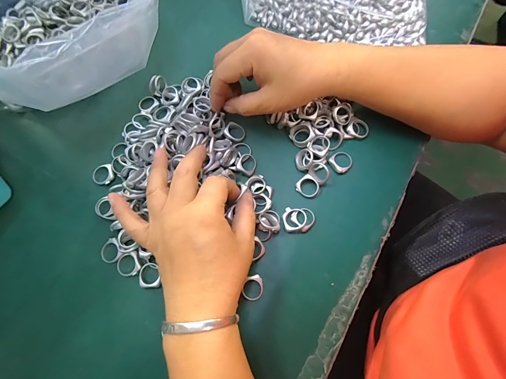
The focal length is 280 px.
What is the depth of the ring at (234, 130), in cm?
30.3
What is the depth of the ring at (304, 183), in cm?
28.1
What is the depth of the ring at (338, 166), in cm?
28.7
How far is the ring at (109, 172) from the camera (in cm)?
29.8
